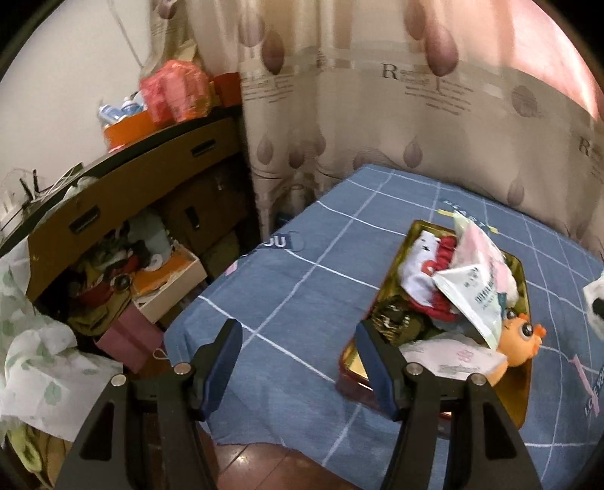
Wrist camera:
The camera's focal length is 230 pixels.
- The blue checked bed located at (302, 294) or the point at (170, 211), which one's closer?
- the blue checked bed located at (302, 294)
- Compare the point at (227, 144) with the brown shelf located at (113, 196): which one is closer to the camera?
- the brown shelf located at (113, 196)
- ok so the point at (258, 290) and the point at (382, 116), which one is further away from the camera in this shot
- the point at (382, 116)
- Taking depth into account, what's the distance between the blue checked bed located at (302, 294) and the brown shelf located at (113, 196), in metres?
- ~0.532m
- Can you tell how far the point at (216, 152) is from the camera, in metres?
- ~0.664m
- The point at (285, 277) and the point at (182, 196): which one is nearer to the camera?
- the point at (285, 277)
